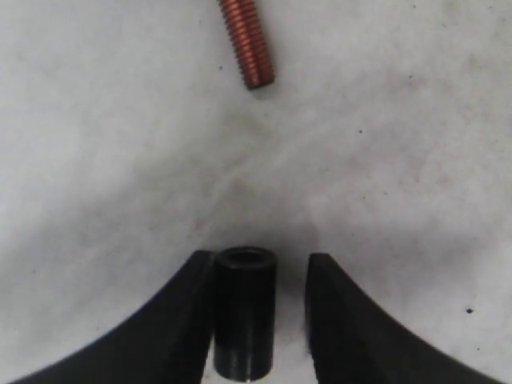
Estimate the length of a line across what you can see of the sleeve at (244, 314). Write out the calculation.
Real span ≈ 1.6 cm
Edge pixels: (213, 314), (274, 314)
Span in pixels = 274 - 213 = 61 px
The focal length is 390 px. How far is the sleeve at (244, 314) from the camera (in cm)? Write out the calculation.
Depth = focal length · real span / span in pixels = 390 · 1.6 / 61 = 10.2 cm
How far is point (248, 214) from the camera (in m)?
0.116
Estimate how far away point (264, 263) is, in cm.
10.4
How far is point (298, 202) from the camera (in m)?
0.118
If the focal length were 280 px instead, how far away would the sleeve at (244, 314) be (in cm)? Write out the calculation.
Depth = focal length · real span / span in pixels = 280 · 1.6 / 61 = 7.3 cm
